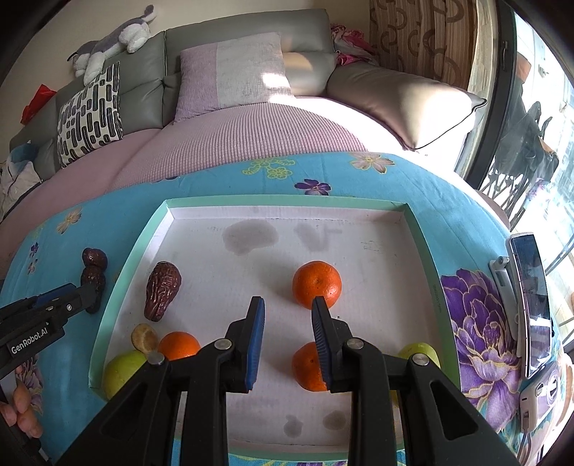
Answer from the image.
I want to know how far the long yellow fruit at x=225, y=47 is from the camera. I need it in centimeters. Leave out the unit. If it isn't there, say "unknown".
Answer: unknown
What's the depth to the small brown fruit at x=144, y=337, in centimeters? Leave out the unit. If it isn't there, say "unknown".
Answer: 14.1
